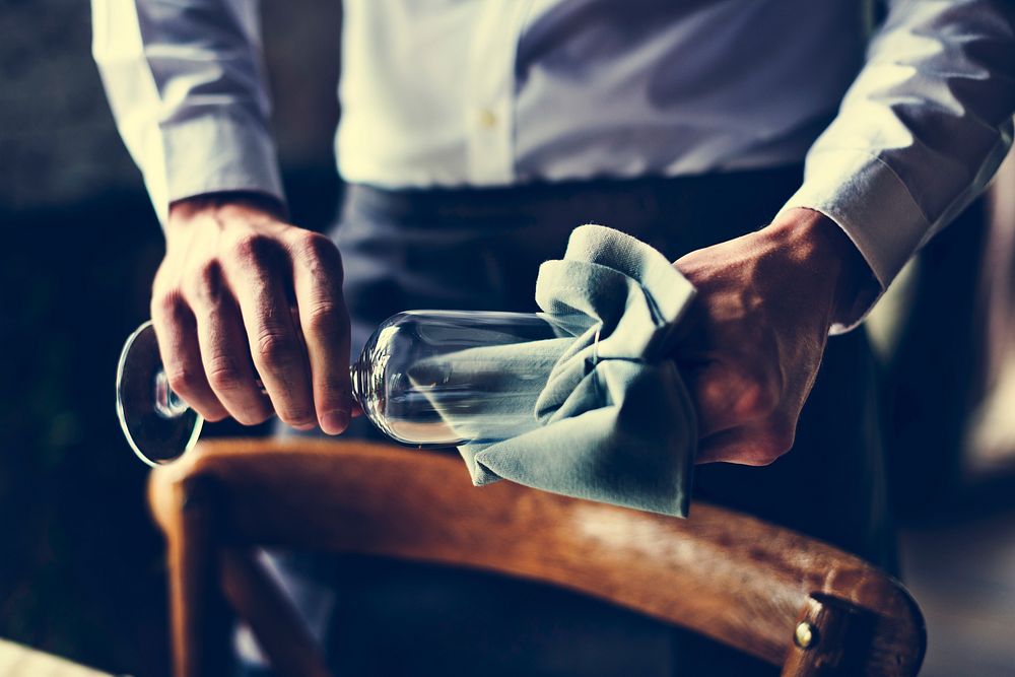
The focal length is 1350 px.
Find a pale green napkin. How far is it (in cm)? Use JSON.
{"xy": [597, 386], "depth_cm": 54.4}
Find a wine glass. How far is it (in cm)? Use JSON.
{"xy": [389, 380], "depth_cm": 60.5}
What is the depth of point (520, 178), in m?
0.856
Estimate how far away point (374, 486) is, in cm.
83.4
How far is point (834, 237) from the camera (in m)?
0.639
